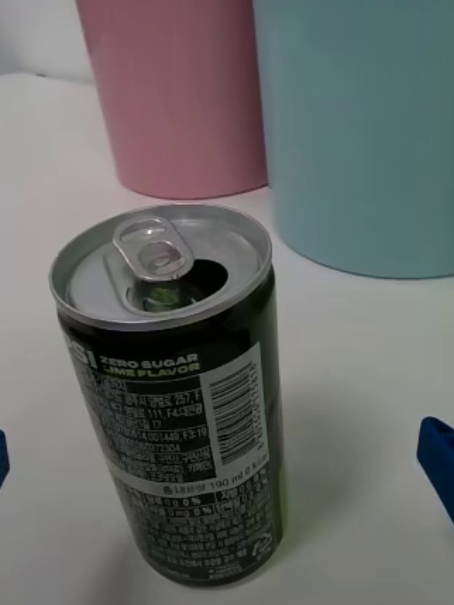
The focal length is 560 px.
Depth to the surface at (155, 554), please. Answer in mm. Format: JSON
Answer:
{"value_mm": 165}
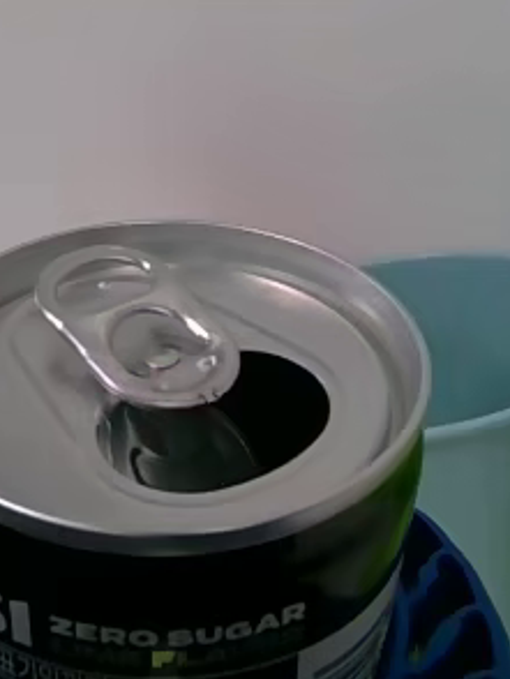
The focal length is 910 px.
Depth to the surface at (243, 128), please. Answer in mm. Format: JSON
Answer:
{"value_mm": 491}
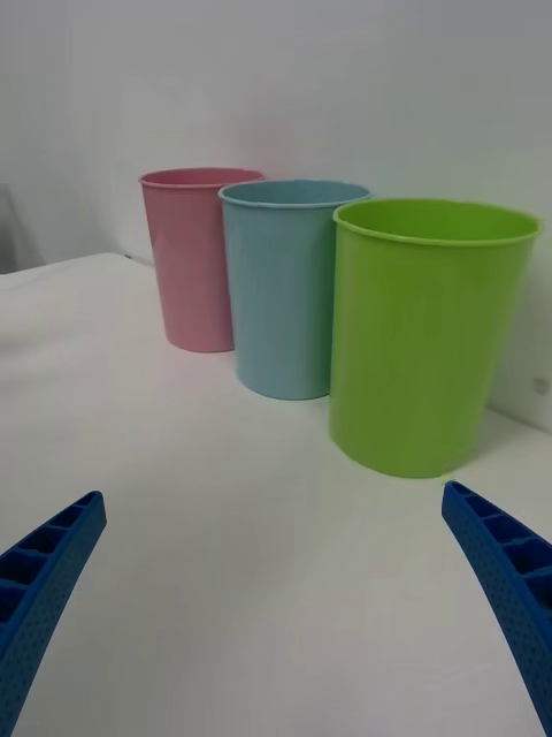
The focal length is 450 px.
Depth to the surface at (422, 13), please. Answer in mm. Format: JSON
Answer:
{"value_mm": 413}
